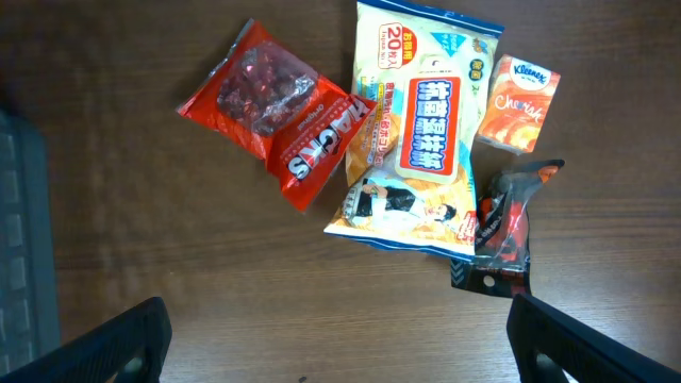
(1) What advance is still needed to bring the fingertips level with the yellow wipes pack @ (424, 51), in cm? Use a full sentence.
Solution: Moving straight along its axis, the tool tip reaches the level of the yellow wipes pack @ (424, 51) after 24.8 centimeters.
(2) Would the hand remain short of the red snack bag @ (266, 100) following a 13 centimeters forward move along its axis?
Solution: yep
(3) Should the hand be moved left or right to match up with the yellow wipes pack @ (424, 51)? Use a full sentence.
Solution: To line up with the yellow wipes pack @ (424, 51), the gripper must shift right.
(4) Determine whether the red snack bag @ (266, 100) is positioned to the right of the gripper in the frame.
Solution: nope
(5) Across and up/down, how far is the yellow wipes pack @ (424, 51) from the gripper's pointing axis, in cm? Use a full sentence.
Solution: To line the gripper up with the yellow wipes pack @ (424, 51) in its own frame, it should move 7.2 centimeters to the right and 5.1 centimeters up.
